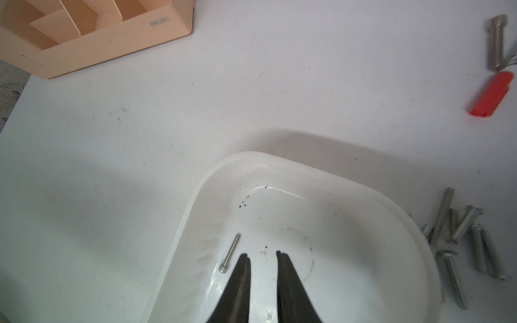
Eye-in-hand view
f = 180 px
Report the depth value at the thicker grey bolt at <446, 253>.
=> 14.6 centimetres
Is the thicker grey bolt at <446, 253> on the left or right of the gripper as seen in the photo?
=> Right
